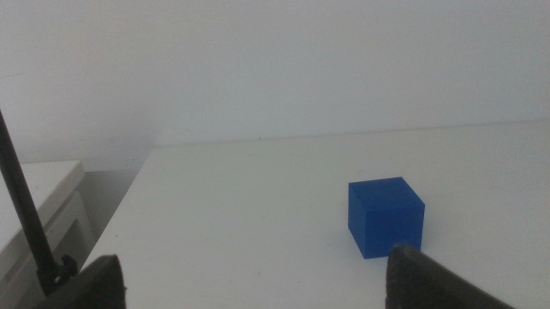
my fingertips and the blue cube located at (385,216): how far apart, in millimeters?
It's 270 mm.
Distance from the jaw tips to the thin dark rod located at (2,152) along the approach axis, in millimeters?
It's 308 mm.
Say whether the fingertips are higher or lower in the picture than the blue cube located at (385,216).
The fingertips are lower in the picture.
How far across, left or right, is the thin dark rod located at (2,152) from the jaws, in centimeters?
24.3 cm left, approximately.
